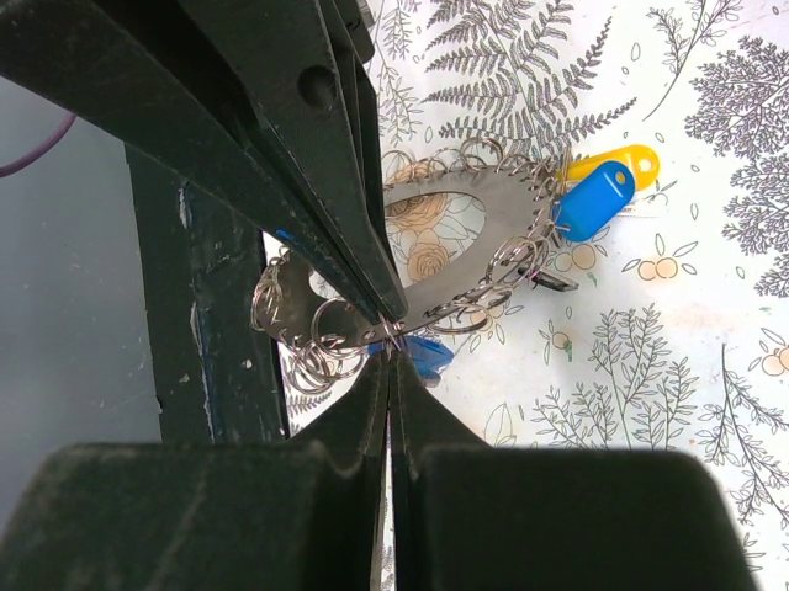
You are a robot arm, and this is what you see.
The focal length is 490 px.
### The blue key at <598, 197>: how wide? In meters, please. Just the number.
0.021

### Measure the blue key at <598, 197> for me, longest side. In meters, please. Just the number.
0.041

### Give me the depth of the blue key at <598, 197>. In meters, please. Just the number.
0.216

